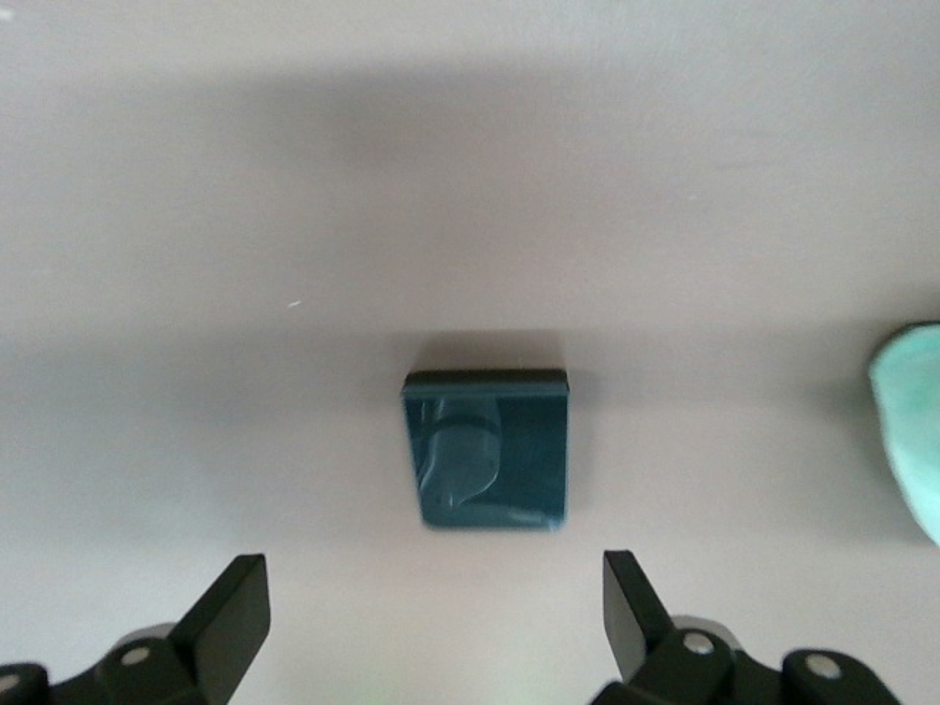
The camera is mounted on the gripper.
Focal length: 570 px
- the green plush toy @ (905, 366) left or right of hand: right
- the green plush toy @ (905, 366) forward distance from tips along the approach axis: 0.05 m
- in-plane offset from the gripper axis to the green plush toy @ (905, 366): right: 0.18 m, then up: 0.05 m
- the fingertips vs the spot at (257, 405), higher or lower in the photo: lower
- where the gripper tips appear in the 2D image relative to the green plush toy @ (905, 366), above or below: below
